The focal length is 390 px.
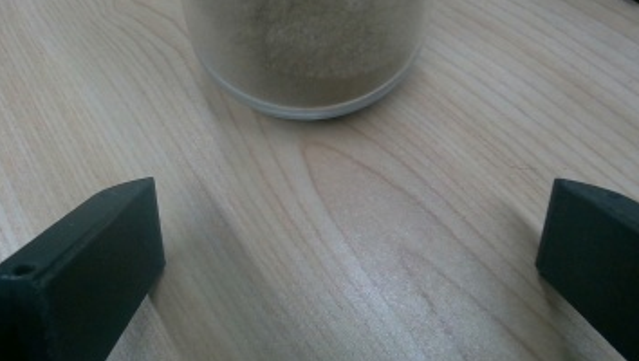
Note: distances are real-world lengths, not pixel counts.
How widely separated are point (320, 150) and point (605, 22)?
0.090 meters

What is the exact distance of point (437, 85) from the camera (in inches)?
3.96

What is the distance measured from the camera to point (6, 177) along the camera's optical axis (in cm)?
9.0

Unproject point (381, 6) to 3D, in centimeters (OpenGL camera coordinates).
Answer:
(1.2, 3.2, -7.2)

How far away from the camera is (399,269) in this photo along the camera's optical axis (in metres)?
0.081

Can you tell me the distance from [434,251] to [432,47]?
0.185 ft

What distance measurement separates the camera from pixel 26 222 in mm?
86

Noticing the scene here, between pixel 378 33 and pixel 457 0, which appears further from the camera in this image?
pixel 457 0

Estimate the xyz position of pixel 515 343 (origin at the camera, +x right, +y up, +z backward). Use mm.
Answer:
(37, -31, -75)

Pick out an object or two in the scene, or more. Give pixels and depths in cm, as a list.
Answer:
- squat frosted jar [305,31]: 7.2 cm

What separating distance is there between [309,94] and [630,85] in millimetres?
84

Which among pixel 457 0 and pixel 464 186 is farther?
pixel 457 0

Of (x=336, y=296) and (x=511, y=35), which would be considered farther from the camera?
(x=511, y=35)

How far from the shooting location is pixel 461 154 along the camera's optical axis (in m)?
0.092

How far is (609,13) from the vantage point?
111 mm

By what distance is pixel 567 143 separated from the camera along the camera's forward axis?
9.3 cm

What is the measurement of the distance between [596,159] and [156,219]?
97 mm

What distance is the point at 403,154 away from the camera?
3.64 inches
